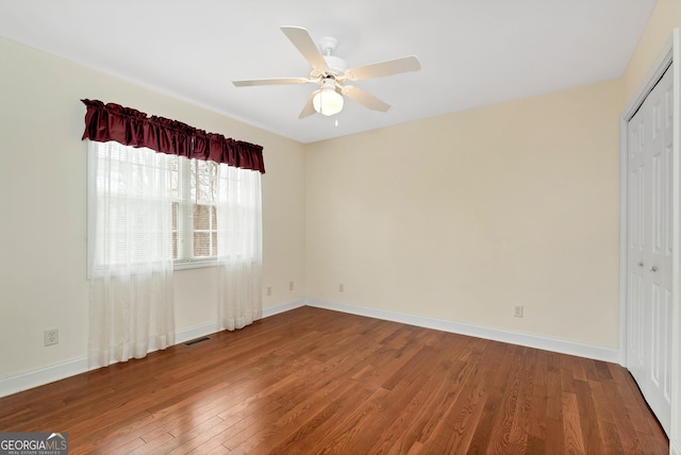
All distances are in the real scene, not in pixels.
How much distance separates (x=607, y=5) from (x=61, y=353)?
4.69m

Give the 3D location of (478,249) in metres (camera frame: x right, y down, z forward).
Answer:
(1.60, 0.25, 3.50)

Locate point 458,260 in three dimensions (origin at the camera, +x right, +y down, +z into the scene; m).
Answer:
(1.41, 0.40, 3.62)

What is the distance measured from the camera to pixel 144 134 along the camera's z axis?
2.87 metres

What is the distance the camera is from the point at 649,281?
214 centimetres

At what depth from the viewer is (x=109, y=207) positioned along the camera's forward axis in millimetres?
2686

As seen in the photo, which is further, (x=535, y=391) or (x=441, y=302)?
(x=441, y=302)

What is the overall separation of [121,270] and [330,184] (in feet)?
9.52

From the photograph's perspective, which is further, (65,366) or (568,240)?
(568,240)

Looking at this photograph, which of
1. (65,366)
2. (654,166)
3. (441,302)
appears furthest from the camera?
(441,302)

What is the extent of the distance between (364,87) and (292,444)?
9.70ft

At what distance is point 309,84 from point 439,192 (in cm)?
200

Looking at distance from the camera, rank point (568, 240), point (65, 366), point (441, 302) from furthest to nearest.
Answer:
point (441, 302), point (568, 240), point (65, 366)

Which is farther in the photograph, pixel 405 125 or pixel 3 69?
pixel 405 125

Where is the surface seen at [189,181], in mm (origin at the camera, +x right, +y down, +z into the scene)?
(-1689, -519, 3379)

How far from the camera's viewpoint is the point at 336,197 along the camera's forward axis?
4672mm

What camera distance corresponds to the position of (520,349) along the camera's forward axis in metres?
3.12

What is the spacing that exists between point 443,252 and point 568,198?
1377 mm

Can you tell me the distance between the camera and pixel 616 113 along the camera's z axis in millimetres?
2807

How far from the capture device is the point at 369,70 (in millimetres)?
2031

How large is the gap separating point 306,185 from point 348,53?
2.74 meters

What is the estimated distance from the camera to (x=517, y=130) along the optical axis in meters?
3.27

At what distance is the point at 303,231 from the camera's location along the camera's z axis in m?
4.97
